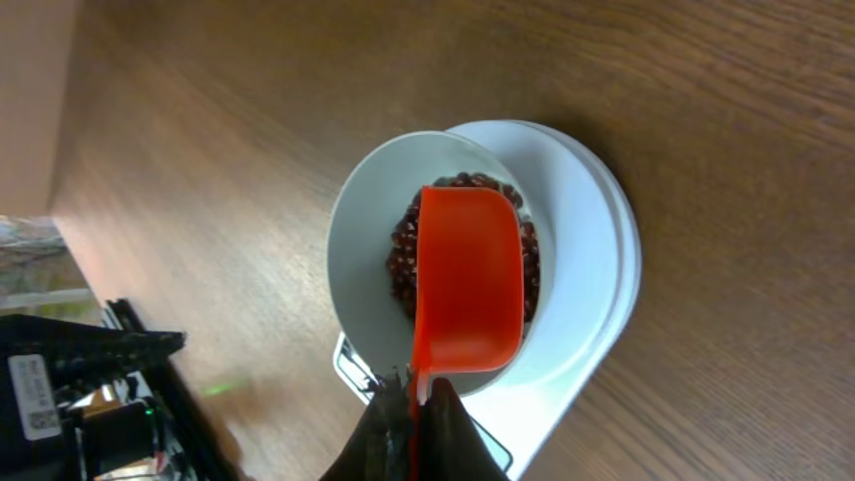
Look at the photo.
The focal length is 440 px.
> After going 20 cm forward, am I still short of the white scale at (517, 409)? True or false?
False
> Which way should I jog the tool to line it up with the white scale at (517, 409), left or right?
Should be right.
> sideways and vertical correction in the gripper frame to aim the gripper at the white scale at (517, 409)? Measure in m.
You'd move 0.05 m to the right and 0.11 m down.
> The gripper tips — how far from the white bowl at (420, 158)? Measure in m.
approx 0.14 m
